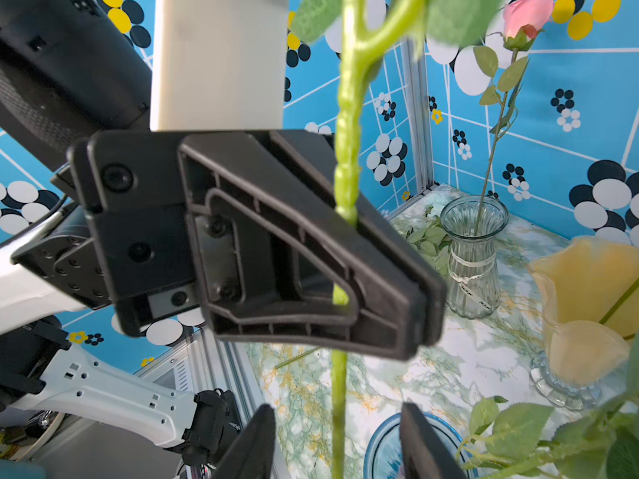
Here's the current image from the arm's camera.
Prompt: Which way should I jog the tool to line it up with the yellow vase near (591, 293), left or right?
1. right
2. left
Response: 1

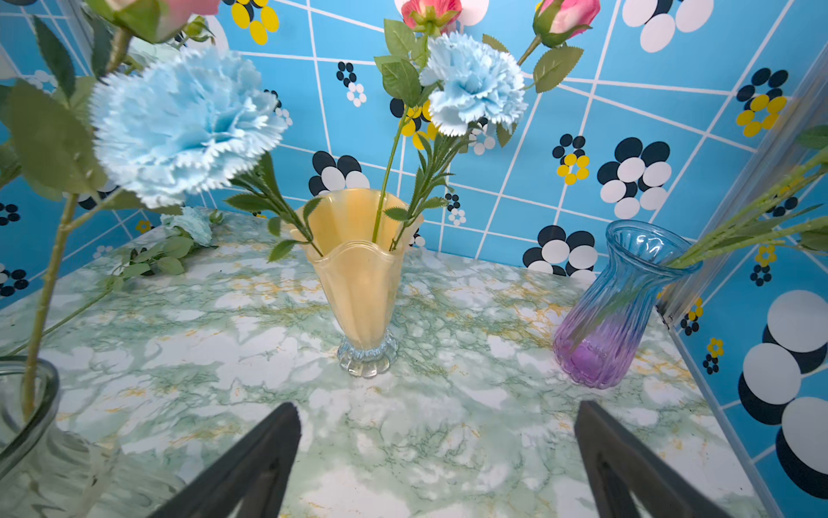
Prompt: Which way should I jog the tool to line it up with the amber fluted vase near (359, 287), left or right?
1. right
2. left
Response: 2

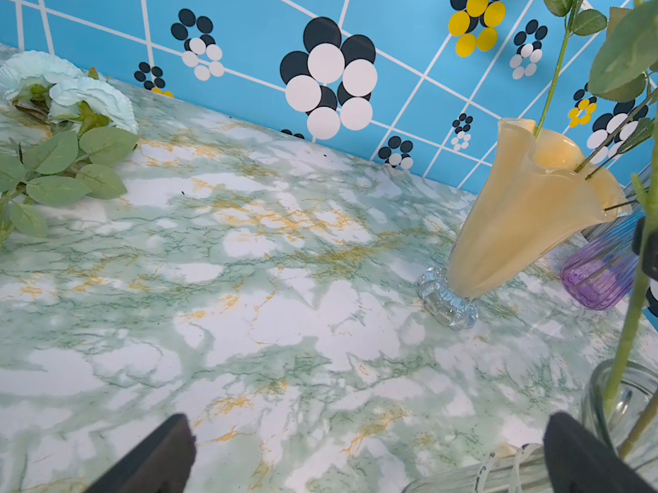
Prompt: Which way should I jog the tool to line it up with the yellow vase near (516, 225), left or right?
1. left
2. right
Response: 2

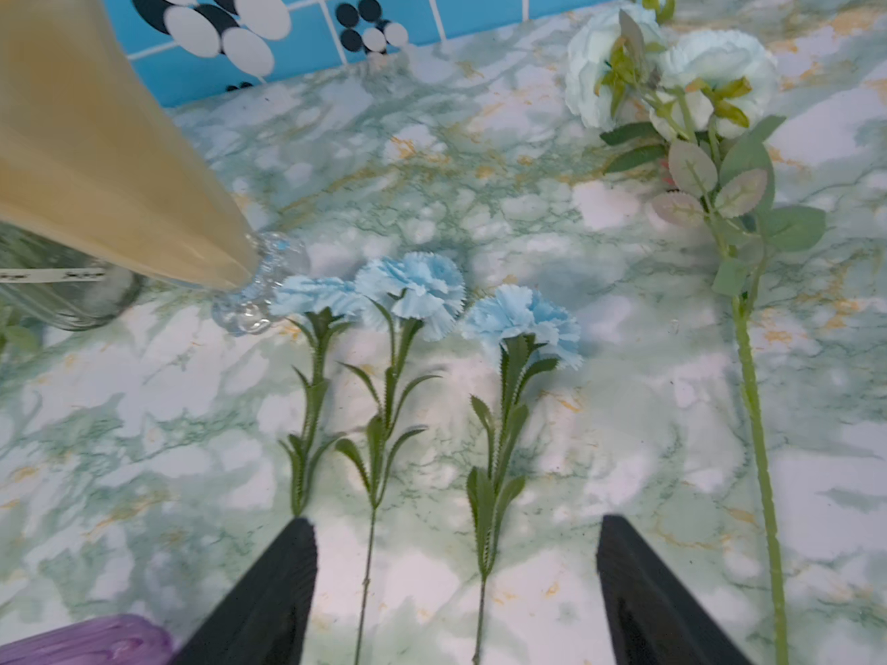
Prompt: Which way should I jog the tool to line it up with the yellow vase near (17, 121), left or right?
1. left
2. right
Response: 1

